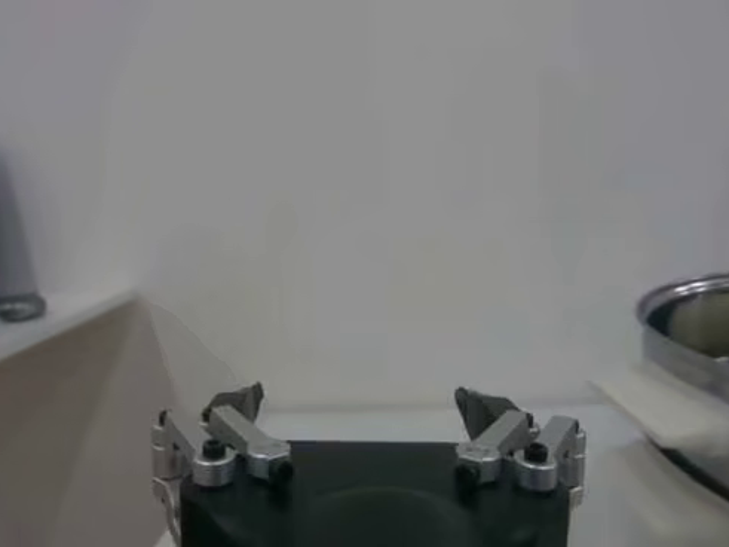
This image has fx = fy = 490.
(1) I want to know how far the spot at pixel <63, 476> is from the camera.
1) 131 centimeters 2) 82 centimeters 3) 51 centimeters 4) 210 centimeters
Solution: 2
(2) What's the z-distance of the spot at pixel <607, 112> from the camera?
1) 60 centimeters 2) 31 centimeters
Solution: 1
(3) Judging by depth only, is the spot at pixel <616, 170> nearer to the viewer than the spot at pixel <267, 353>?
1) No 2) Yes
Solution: 2
